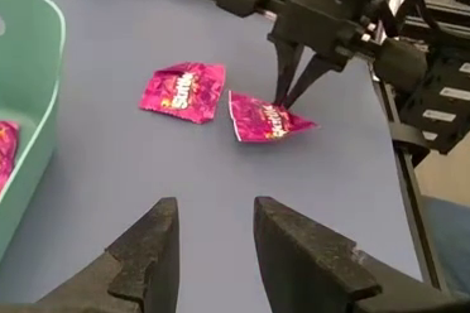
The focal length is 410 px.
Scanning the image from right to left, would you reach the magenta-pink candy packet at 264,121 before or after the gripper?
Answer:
Before.
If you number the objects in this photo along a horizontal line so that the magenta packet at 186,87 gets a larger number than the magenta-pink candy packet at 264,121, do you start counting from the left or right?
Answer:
Right.
